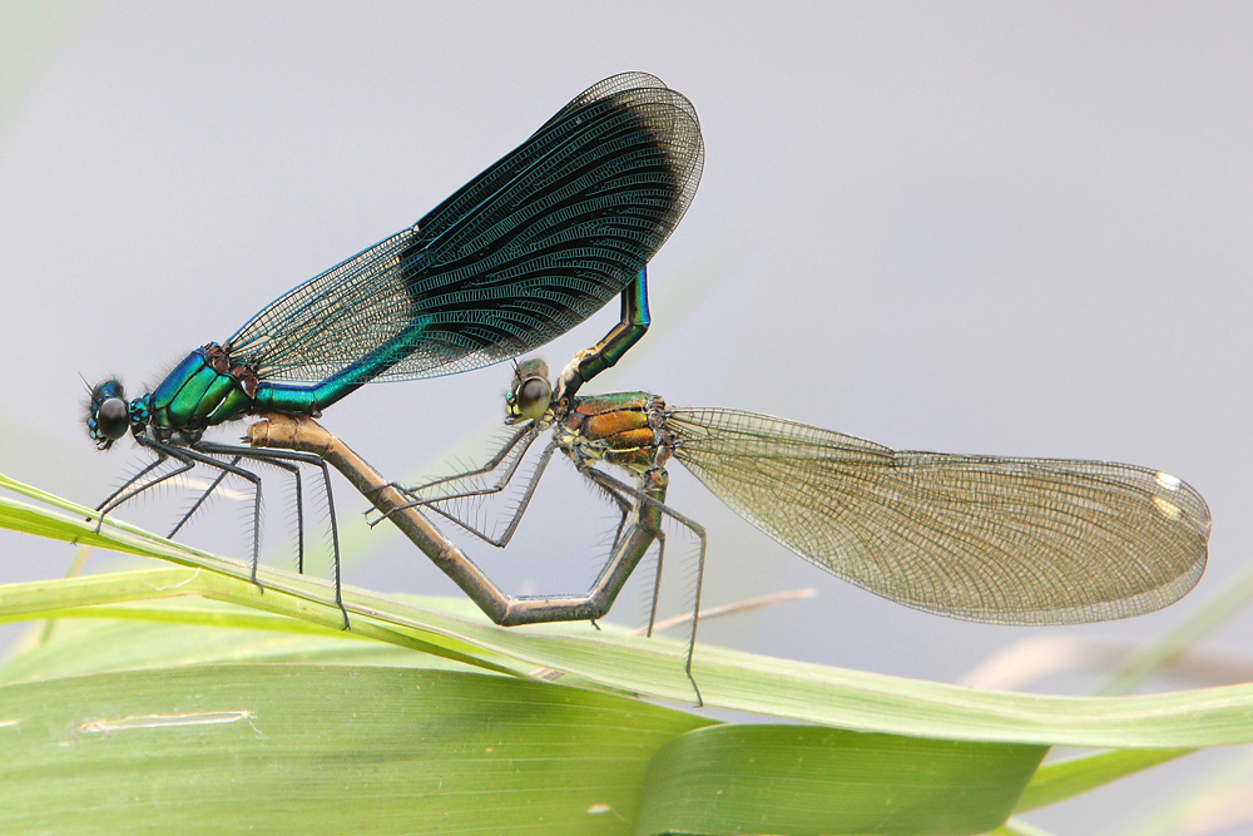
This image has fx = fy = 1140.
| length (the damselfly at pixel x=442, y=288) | 4 cm |
